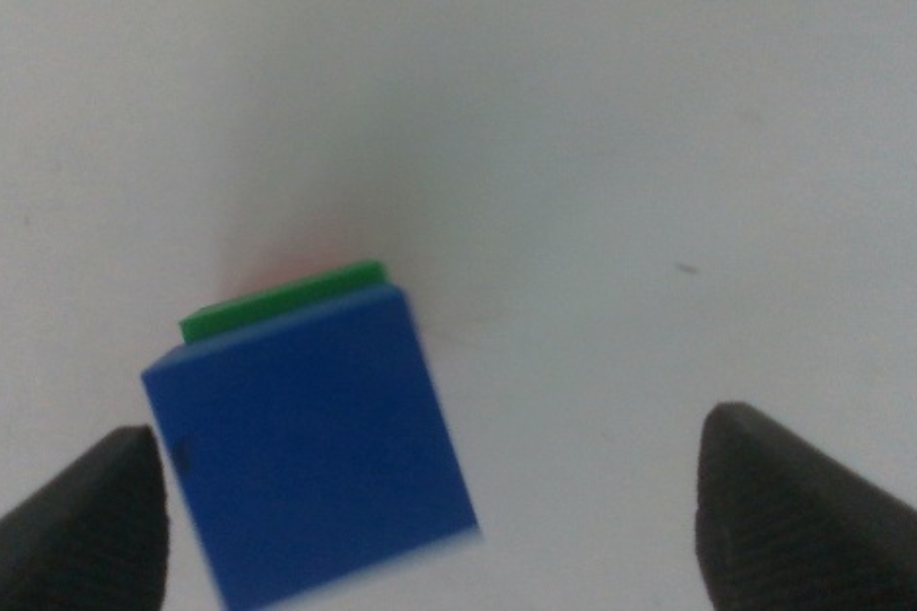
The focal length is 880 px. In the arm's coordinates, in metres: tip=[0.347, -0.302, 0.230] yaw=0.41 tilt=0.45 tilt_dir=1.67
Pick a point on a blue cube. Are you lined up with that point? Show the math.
Blue cube: at (310, 445)
Spot straight below the gripper: (389, 409)
Error right in the picture ≈ -0.018 m
Error up in the picture ≈ -0.006 m
Picture right, in the arm's axes = (cos(yaw), sin(yaw)) = (cos(0.41), sin(0.41)) = (0.917, 0.399)
Picture up, in the arm's axes = (-sin(yaw), cos(yaw)) = (-0.399, 0.917)
Move = error right × picture right + error up × picture up = -0.018 × (0.917, 0.399) + (-0.006) × (-0.399, 0.917) = (-0.014, -0.013) m
New position = tip + move = (0.347, -0.302) + (-0.014, -0.013) = (0.333, -0.315) m
Distance to move = √((-0.014)² + (-0.013)²) = 0.019 m
Lined up (within 0.02 m)? 0.019 < 0.02, so yes
